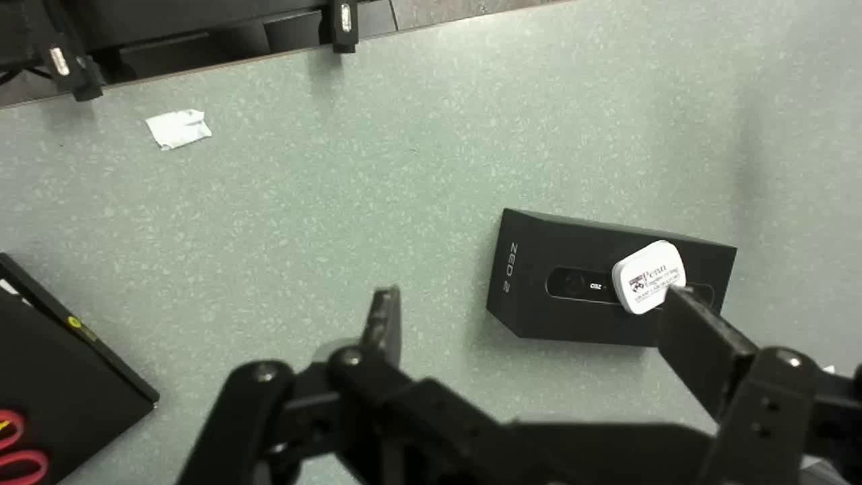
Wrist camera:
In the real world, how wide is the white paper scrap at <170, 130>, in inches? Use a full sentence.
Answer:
Measured across, the white paper scrap at <170, 130> comes to 1.0 inches.
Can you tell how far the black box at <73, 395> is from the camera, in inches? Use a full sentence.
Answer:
The distance from the camera to the black box at <73, 395> comes out to 14.8 inches.
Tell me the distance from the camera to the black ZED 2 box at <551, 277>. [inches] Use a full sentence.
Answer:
The black ZED 2 box at <551, 277> appears at a camera distance of 16.9 inches.
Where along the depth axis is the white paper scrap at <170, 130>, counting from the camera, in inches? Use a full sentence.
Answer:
From the viewpoint of this photo, the white paper scrap at <170, 130> is 15.0 inches away.
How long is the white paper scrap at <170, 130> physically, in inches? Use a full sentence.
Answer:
Physically, the white paper scrap at <170, 130> is about 1.5 inches in length.
